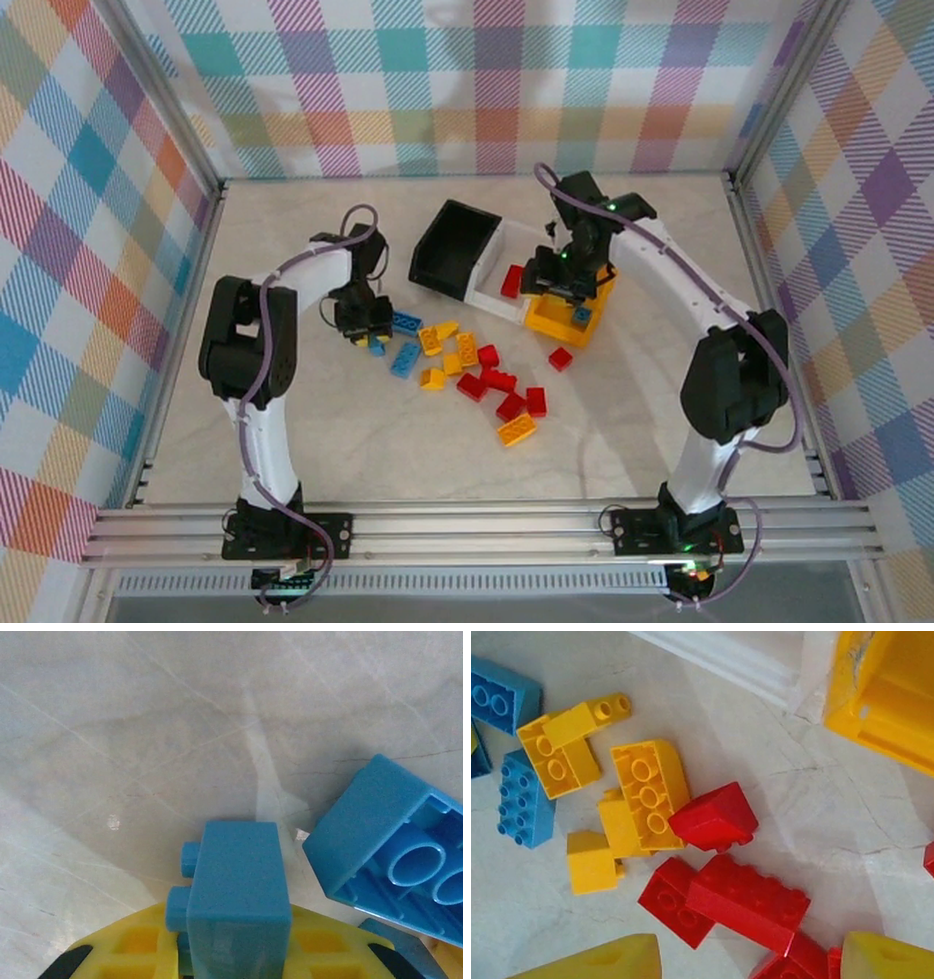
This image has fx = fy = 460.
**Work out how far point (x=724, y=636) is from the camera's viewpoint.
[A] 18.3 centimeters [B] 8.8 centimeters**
[A] 18.3 centimeters

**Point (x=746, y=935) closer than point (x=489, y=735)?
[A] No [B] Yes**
[B] Yes

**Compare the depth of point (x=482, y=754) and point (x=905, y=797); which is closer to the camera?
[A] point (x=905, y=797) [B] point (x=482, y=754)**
[A] point (x=905, y=797)

